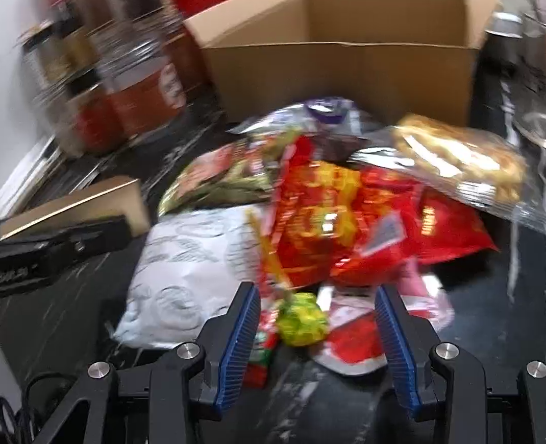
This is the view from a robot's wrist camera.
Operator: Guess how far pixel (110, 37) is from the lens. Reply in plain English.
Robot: Roughly 0.310 meters from the viewpoint.
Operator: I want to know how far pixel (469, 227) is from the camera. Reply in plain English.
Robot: Depth: 0.142 meters.
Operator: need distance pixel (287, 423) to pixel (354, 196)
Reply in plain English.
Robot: Around 0.126 meters.
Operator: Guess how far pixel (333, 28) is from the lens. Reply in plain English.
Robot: Depth: 0.395 meters.
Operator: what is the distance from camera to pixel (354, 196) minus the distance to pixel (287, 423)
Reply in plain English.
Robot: Something like 0.042 meters.
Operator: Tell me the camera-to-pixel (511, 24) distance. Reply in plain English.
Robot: Pixel (511, 24) sits about 0.279 meters away.
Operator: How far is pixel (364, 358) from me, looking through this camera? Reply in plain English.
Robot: The depth is 0.128 meters.
